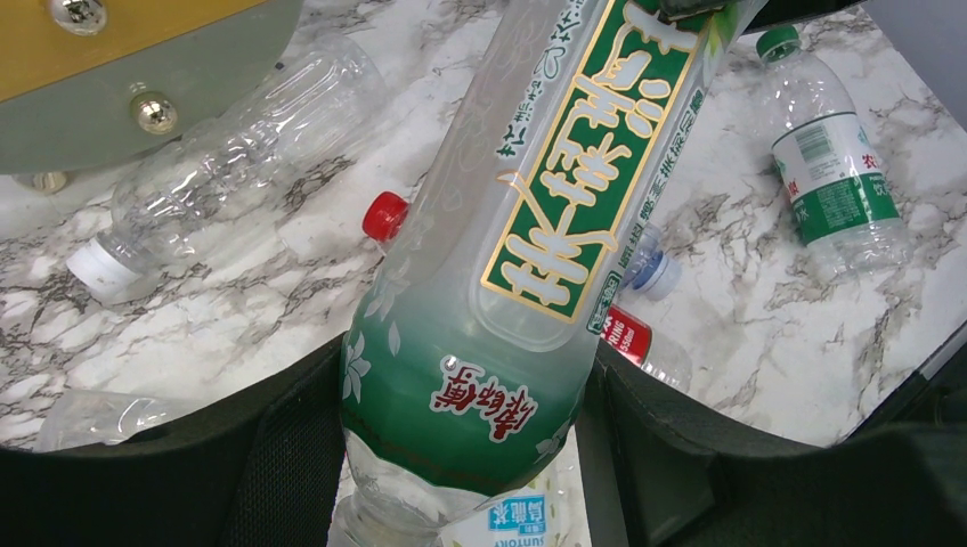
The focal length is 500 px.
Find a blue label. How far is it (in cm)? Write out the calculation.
Pixel: (518, 513)
Edge pixels: (490, 517), (544, 514)
Size in pixels = √((544 − 490)² + (517 − 514)²) = 54 px
Actual size ≈ 2.9 cm
Distance from the camera = focal length × actual size ÷ size in pixels = 500 × 2.9 ÷ 54 = 26.9 cm
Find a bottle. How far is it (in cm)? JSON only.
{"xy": [827, 160], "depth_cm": 38.2}
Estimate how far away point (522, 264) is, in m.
0.10
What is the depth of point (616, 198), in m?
0.10
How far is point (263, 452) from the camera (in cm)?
8.0
